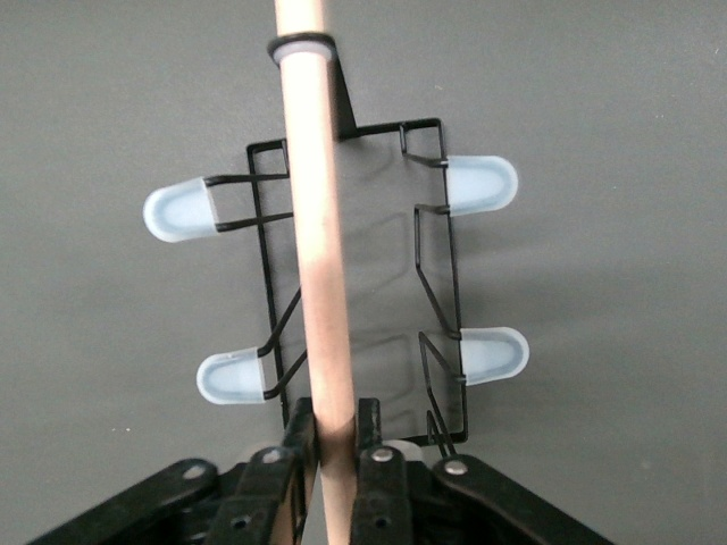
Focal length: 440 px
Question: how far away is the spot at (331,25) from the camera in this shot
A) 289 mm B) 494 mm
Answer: A

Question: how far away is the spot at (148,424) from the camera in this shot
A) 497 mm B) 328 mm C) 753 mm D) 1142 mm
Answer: B

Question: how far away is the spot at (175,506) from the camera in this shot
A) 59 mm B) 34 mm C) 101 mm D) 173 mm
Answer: C

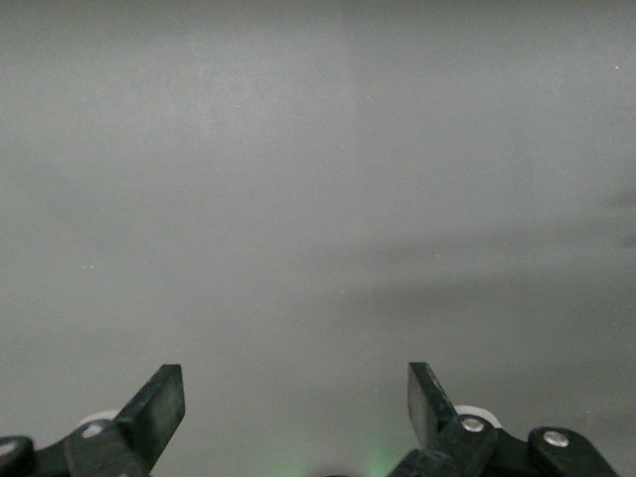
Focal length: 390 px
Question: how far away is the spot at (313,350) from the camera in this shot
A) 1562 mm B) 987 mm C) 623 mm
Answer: C

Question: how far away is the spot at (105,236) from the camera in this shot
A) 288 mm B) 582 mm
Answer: B

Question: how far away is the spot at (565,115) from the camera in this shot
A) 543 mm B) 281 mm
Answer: A

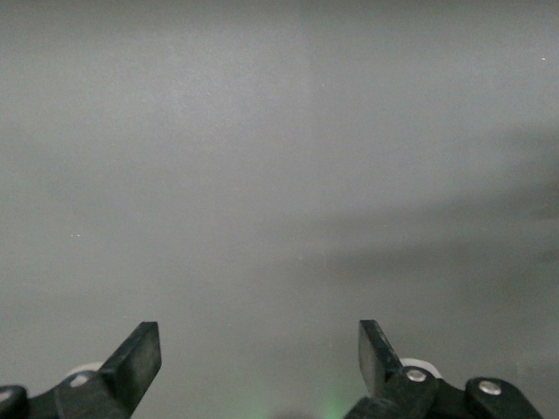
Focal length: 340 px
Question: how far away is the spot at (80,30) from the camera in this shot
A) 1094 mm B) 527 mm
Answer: B

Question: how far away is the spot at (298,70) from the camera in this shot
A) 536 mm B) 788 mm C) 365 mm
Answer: A

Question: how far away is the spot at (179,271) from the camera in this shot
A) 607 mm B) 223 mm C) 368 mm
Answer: A

